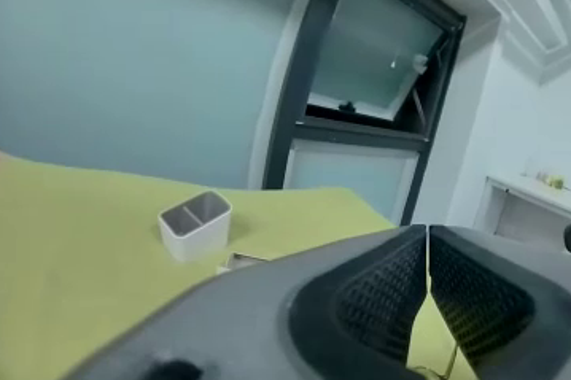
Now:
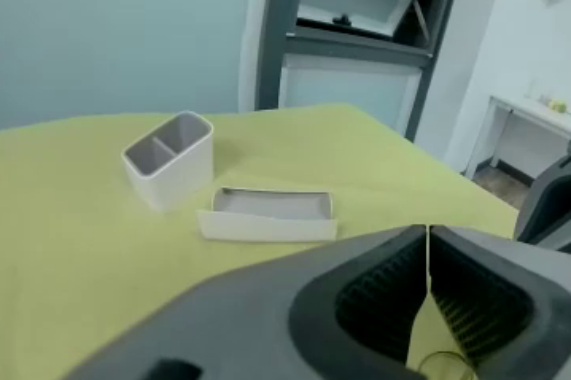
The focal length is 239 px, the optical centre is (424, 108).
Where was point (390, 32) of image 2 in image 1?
[391, 117]
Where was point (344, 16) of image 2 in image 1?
[349, 103]
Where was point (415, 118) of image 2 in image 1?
[413, 198]
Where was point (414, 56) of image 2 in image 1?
[412, 141]
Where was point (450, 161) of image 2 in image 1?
hidden
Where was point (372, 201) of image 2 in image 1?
hidden
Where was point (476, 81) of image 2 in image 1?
[470, 163]
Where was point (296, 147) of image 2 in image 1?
[296, 225]
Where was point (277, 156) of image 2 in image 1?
[279, 232]
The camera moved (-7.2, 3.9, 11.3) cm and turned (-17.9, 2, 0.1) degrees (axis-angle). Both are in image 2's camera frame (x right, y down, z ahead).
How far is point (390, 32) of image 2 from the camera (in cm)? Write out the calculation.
In image 1: (391, 117)
Lens distortion: small
Without the rotation = (391, 117) rotated by (17.9, -2, -0.1) degrees = (381, 41)
Parallax in x = 381 - 390 = -9 px, too small to triangulate
Estimated depth ≈ 152.1 cm
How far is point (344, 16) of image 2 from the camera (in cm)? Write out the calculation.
In image 1: (349, 103)
Lens distortion: small
Without the rotation = (349, 103) rotated by (17.9, -2, -0.1) degrees = (335, 25)
Parallax in x = 335 - 344 = -9 px, too small to triangulate
Estimated depth ≈ 125.4 cm
